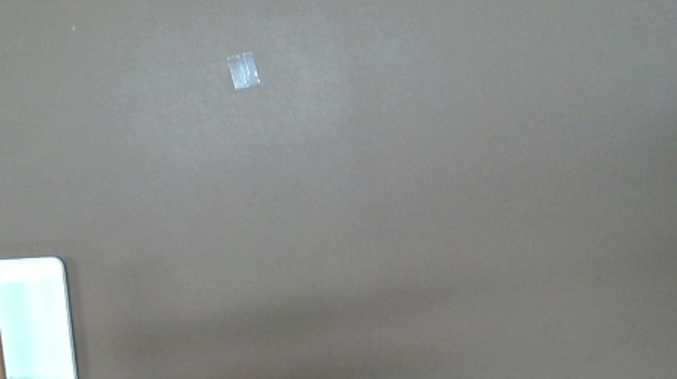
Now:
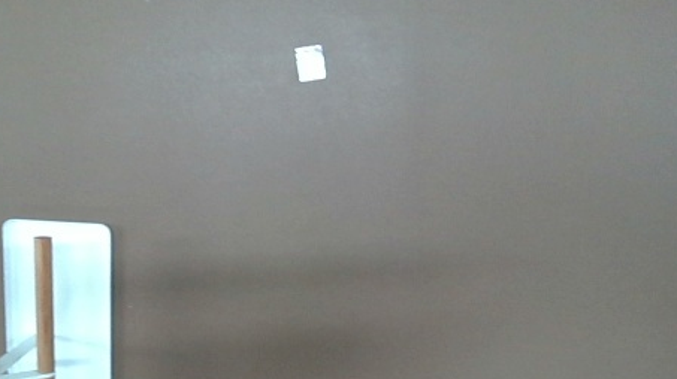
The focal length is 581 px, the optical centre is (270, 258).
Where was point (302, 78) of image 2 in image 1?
[237, 86]
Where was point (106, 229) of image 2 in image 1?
[58, 261]
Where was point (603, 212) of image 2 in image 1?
[562, 185]
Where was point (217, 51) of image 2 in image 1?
[148, 70]
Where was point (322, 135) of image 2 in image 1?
[264, 140]
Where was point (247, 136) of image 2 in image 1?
[189, 151]
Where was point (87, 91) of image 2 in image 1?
[24, 125]
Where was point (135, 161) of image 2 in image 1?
[79, 190]
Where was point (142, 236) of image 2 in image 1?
[96, 265]
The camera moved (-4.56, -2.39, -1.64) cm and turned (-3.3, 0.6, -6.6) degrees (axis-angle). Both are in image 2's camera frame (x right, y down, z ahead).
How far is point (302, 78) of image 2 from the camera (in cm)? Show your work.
In image 1: (237, 86)
Lens distortion: small
With the camera's turn undone = (237, 86) rotated by (3.3, -0.6, 6.6) degrees = (253, 46)
Disparity in x = 253 - 302 = -49 px
Pixels from centre = 253 - 270 = -17 px
Depth = (focal length × move right - pixels from centre × move ahead) / disparity = (581 × (-4.56) - (-17) × (-1.64)) / (-49) = (-2649.36 - 27.88) / (-49) = -2677.24 / (-49) = 54.6 cm
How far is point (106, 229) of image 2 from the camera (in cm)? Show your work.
In image 1: (58, 261)
Lens distortion: small
With the camera's turn undone = (58, 261) rotated by (3.3, -0.6, 6.6) degrees = (54, 203)
Disparity in x = 54 - 106 = -52 px
Pixels from centre = 54 - 270 = -216 px
Depth = (focal length × move right - pixels from centre × move ahead) / disparity = (581 × (-4.56) - (-216) × (-1.64)) / (-52) = (-2649.36 - 354.24) / (-52) = -3003.6 / (-52) = 57.8 cm
